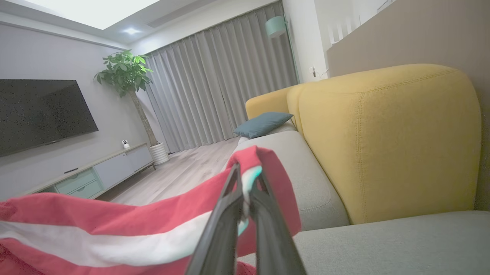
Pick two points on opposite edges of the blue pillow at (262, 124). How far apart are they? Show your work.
Physical span: about 47.0 cm
Opposite edges: (240, 135), (285, 113)
Apparent span = sqrt((285 - 240)^2 + (135 - 113)^2) = 50 px
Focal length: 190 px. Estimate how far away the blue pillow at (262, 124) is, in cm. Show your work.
Depth = focal length * physical span / apparent span = 190 * 47.0 / 50 = 178.6 cm
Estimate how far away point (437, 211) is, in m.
0.468
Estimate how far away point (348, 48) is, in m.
1.098
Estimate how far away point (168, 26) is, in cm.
335.4
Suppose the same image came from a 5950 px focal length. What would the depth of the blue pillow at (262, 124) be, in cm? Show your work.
Depth = focal length * physical span / apparent span = 5950 * 47.0 / 50 = 5593.0 cm
